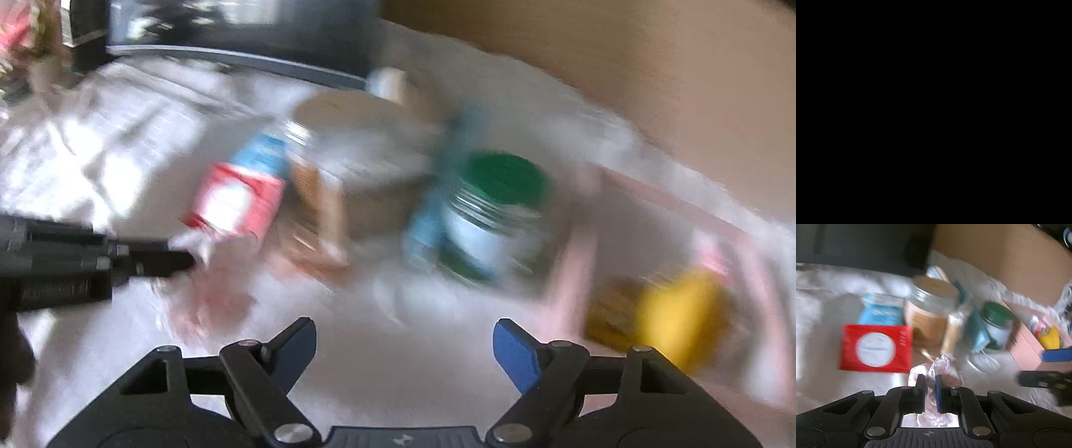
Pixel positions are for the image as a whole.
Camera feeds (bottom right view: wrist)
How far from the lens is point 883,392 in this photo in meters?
0.203

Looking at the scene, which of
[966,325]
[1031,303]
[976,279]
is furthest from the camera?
[1031,303]

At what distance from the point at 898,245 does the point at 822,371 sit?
23.5cm

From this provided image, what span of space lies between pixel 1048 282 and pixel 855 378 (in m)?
0.584

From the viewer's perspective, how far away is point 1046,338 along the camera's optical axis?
328 millimetres

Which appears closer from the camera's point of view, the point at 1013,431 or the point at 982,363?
the point at 1013,431

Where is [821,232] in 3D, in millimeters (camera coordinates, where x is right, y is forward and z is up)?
(-208, 242, 195)

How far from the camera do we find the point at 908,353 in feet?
0.795

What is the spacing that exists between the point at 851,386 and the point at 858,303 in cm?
16.2

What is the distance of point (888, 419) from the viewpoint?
6.6 cm

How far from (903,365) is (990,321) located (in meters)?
0.168

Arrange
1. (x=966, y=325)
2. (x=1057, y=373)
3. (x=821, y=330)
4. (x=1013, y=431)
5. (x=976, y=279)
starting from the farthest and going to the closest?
(x=976, y=279) → (x=966, y=325) → (x=821, y=330) → (x=1057, y=373) → (x=1013, y=431)

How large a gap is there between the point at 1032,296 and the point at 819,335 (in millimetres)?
570

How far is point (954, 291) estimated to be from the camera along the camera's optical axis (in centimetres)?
26.8

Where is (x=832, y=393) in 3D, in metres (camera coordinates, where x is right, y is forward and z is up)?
(-0.119, 0.177, -0.068)

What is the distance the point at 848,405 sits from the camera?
7.4cm

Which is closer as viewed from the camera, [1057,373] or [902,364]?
[1057,373]

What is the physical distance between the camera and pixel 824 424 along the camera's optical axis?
5.6 centimetres

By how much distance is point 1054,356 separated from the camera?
0.714 feet

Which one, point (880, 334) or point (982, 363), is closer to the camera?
point (880, 334)

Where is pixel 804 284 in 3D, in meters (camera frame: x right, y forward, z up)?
(-0.270, 0.288, 0.109)

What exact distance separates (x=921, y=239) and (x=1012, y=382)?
29.4cm

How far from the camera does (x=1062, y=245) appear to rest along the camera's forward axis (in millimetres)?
392
